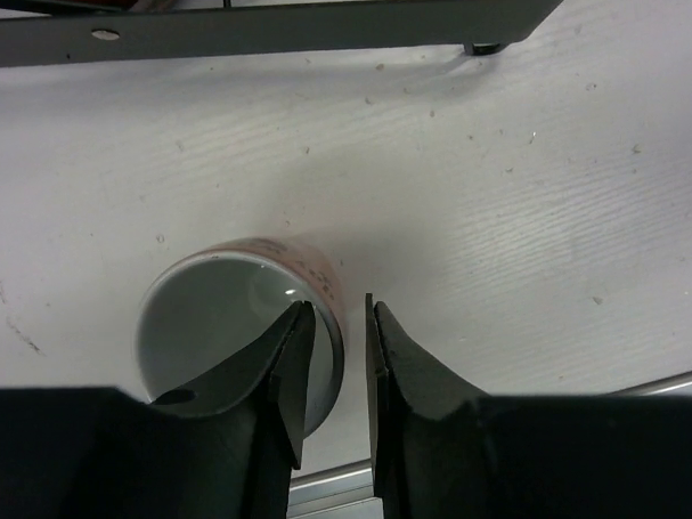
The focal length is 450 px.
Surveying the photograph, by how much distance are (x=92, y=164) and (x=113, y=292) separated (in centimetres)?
6.5

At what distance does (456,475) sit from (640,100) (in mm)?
216

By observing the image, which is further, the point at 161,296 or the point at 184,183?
the point at 184,183

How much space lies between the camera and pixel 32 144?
222mm

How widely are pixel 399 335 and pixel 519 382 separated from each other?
0.134m

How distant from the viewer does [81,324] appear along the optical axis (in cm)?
23.8

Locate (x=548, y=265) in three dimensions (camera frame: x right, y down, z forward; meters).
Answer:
(0.098, 0.003, 0.211)

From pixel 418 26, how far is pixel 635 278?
0.512 feet

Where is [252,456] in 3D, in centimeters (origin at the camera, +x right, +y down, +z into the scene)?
(-1.7, 3.5, 7.9)

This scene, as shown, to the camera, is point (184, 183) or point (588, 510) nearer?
point (588, 510)

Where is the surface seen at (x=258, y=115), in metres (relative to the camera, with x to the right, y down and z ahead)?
(-0.041, -0.067, 0.210)

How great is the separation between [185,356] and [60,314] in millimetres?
122

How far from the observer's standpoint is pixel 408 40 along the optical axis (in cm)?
16.3

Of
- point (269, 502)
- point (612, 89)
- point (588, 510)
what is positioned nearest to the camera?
point (588, 510)

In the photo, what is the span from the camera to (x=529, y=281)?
0.699ft

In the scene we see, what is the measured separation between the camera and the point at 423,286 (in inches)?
8.59

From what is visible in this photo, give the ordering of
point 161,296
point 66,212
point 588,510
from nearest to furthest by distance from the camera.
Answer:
point 588,510 < point 161,296 < point 66,212

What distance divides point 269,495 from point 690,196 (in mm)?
219

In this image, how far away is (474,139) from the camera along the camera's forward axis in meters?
0.203

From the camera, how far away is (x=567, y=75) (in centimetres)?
19.5

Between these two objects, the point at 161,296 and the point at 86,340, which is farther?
the point at 86,340

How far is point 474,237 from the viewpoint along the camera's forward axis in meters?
0.211

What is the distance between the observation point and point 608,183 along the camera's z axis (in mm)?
201
